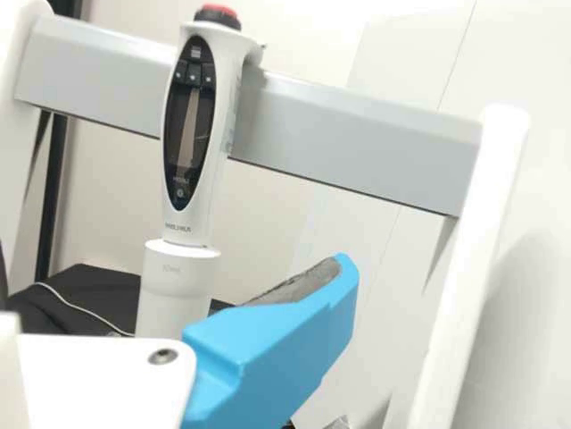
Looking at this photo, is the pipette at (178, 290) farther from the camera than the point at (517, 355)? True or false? false
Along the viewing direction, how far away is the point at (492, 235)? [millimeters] approximately 194 mm
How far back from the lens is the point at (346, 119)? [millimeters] approximately 202 mm
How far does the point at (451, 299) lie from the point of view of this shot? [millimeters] approximately 195 mm
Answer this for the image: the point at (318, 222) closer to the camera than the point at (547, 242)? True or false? false
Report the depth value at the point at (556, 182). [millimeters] approximately 236 mm
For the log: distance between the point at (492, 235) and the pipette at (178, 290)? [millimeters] approximately 155 mm
